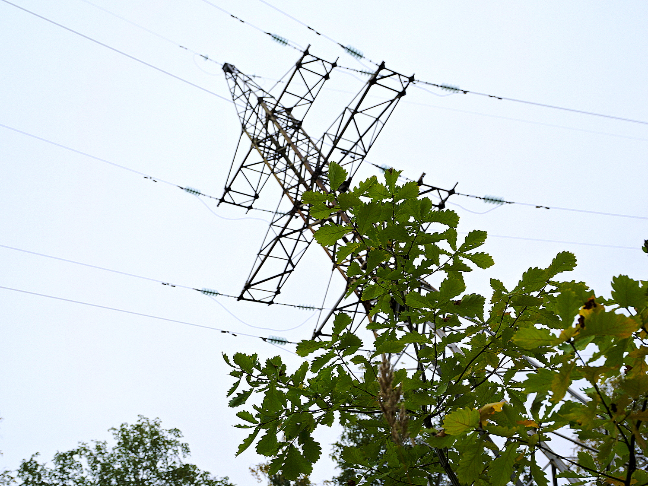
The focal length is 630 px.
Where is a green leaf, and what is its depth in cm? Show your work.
Pixel: (609, 325)
Endpoints: (585, 325), (638, 325)
Size in pixels = 638 - 585 = 53 px
True size ≈ 9.0 cm
Depth = focal length * true size / size in pixels = 630 * 9.0 / 53 = 107.0 cm
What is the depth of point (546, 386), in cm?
114.8
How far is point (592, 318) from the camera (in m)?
1.073
